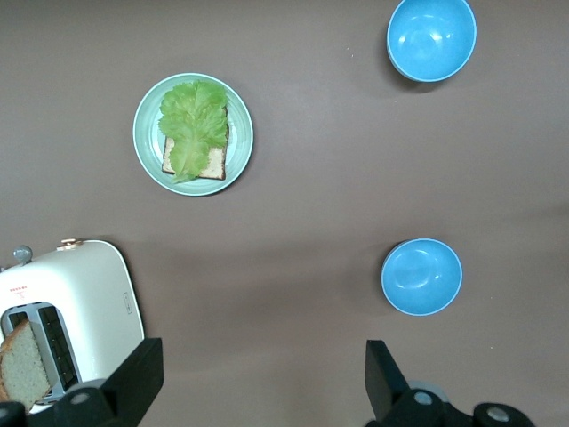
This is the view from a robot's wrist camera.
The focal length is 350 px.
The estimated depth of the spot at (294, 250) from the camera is 61 cm.
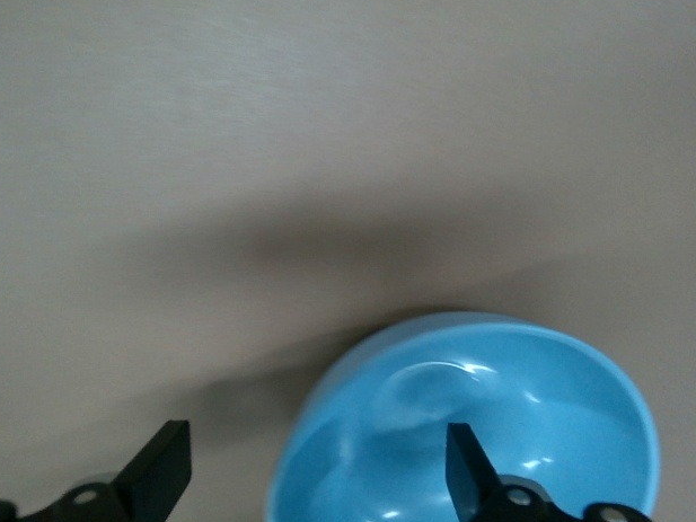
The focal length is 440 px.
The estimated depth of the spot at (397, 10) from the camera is 15 cm.
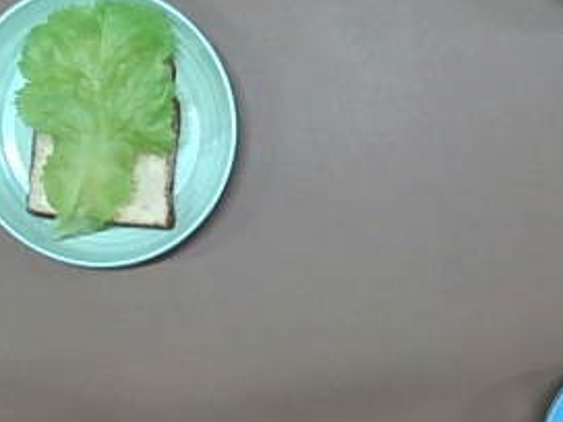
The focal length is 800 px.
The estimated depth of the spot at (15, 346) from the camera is 62 cm.
